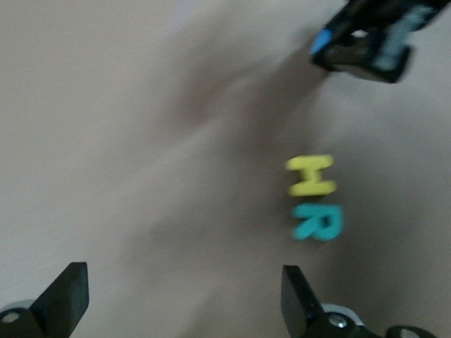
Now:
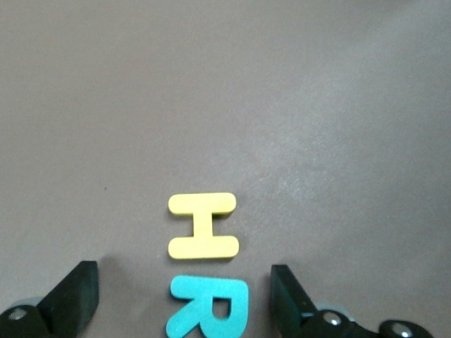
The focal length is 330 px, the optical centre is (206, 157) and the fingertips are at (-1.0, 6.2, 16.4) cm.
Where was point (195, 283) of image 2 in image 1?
[310, 209]
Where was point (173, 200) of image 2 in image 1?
[290, 161]
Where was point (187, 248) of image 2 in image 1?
[302, 190]
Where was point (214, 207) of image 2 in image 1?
[319, 165]
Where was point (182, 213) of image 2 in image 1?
[299, 169]
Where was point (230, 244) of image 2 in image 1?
[330, 186]
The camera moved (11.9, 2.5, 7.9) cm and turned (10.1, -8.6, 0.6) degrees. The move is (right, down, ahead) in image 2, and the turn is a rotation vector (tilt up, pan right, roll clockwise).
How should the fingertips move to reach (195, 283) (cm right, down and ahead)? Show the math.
Match in image 1: (310, 209)
Lens distortion: small
Without the rotation = (310, 209) rotated by (-10.1, 8.6, -0.6) degrees = (375, 275)
Parallax in x = 375 - 195 = 180 px
Pixels from centre = 375 - 206 = 169 px
Depth = (focal length × move right - pixels from centre × move ahead) / parallax = (330 × 11.9 - 169 × 7.9) / 180 = (3927 - 1335.1) / 180 = 2591.9 / 180 = 14.4 cm
Right of the camera = (x - centre x) × depth / focal length = (195 - 206) × 14.4 / 330 = -0.5 cm
Down from the camera = (y - centre y) × depth / focal length = (283 - 157) × 14.4 / 330 = 5.5 cm
From the fingertips = (right, down, depth) - fingertips = (-0.5, 5.5, 14.4) - (-1.0, 6.2, 16.4) = (0.5, -0.7, -2.0) cm
If I closed now, would that point be between the fingertips? yes
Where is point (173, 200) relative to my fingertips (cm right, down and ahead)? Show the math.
Match in image 1: (290, 161)
Lens distortion: small
Without the rotation = (290, 161) rotated by (-10.1, 8.6, -0.6) degrees = (348, 221)
Parallax in x = 348 - 173 = 175 px
Pixels from centre = 348 - 206 = 142 px
Depth = (focal length × move right - pixels from centre × move ahead) / parallax = (330 × 11.9 - 142 × 7.9) / 175 = (3927 - 1121.8) / 175 = 2805.2 / 175 = 16.0 cm
Right of the camera = (x - centre x) × depth / focal length = (173 - 206) × 16.0 / 330 = -1.6 cm
Down from the camera = (y - centre y) × depth / focal length = (200 - 157) × 16.0 / 330 = 2.1 cm
From the fingertips = (right, down, depth) - fingertips = (-1.6, 2.1, 16.0) - (-1.0, 6.2, 16.4) = (-0.6, -4.1, -0.4) cm
If I closed now, would that point be between the fingertips? no
